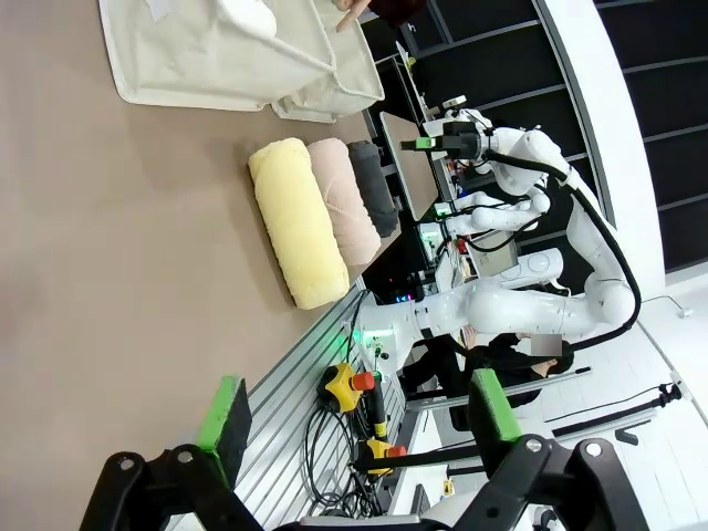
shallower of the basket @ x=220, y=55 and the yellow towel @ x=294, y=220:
The basket.
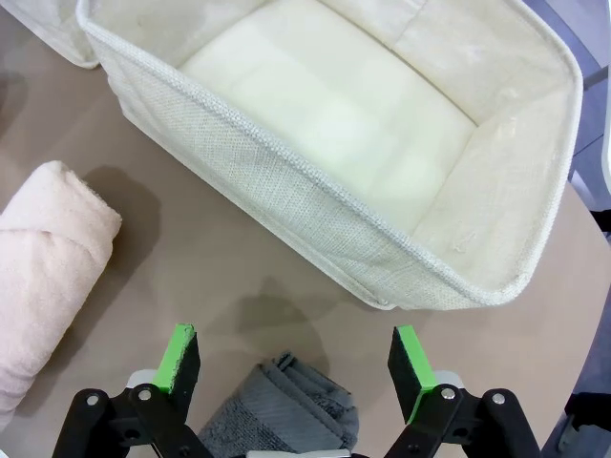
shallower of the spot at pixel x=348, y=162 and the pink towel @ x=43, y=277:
The pink towel @ x=43, y=277.
